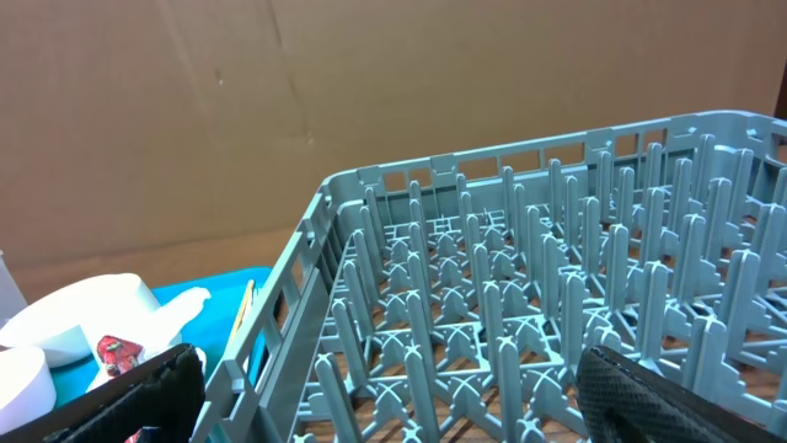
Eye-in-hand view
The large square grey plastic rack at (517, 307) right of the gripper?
yes

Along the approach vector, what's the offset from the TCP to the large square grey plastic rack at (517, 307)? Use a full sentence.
The along-axis distance from the fingertips to the large square grey plastic rack at (517, 307) works out to 8.4 inches.

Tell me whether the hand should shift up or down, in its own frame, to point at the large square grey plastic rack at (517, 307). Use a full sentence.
In gripper coordinates, pointing straight at the large square grey plastic rack at (517, 307) requires the gripper to move down.

